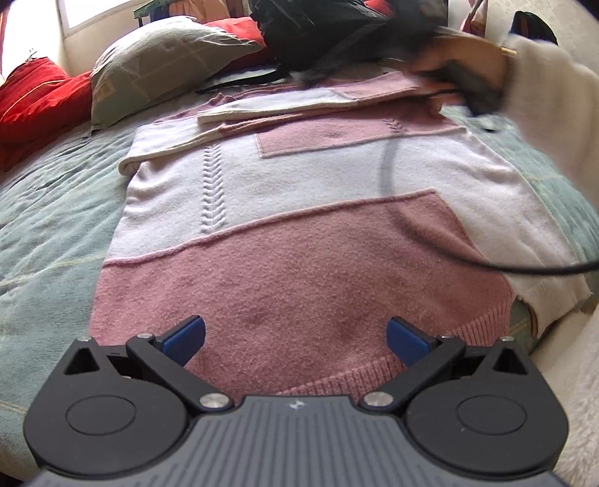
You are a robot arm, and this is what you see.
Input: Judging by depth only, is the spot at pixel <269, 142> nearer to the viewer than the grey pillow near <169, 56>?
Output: yes
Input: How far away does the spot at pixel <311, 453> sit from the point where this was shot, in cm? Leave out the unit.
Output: 4.3
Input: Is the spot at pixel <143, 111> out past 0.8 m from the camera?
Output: no
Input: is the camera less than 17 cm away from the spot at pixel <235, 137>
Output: no
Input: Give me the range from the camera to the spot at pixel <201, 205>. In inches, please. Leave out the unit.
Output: 9.2
